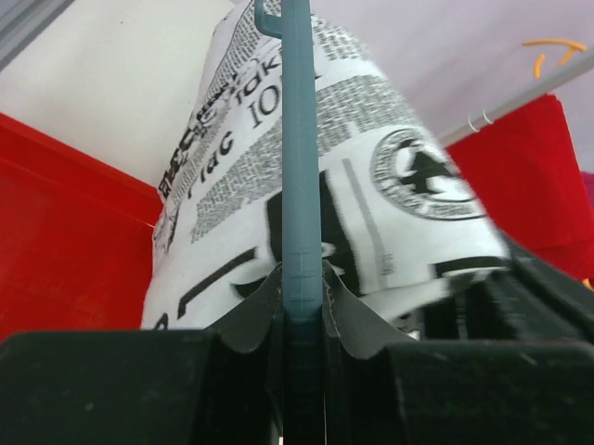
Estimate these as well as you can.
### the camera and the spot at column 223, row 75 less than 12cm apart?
Nope

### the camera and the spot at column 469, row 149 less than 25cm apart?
Nope

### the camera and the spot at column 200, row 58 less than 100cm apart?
Yep

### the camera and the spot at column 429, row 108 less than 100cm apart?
Yep

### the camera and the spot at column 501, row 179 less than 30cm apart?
Nope

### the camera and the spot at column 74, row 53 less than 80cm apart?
Yep

